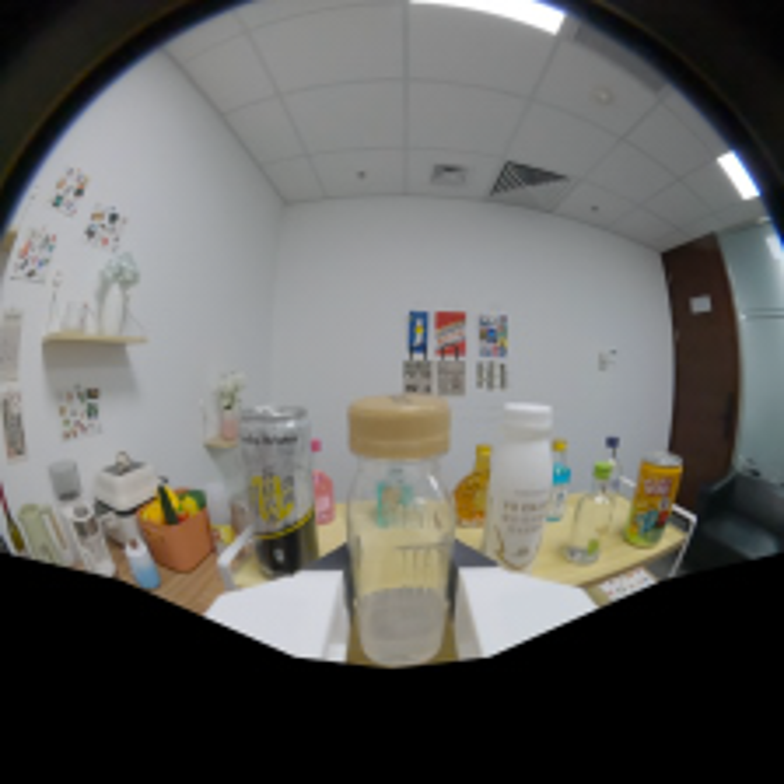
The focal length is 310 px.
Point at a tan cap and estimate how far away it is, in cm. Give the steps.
Position in the image: (390, 425)
Edges: (351, 427), (449, 427)
Span in the image = 449 − 351 = 98 px
Physical span ≈ 3.1 cm
Distance = focal length × physical span / span in the image = 310 × 3.1 / 98 = 9.8 cm
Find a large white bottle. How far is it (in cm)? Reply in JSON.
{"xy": [519, 470], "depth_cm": 20.3}
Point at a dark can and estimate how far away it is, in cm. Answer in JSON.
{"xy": [274, 439], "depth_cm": 19.3}
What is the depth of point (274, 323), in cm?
201.8
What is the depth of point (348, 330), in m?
2.01
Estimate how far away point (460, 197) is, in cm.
191.5
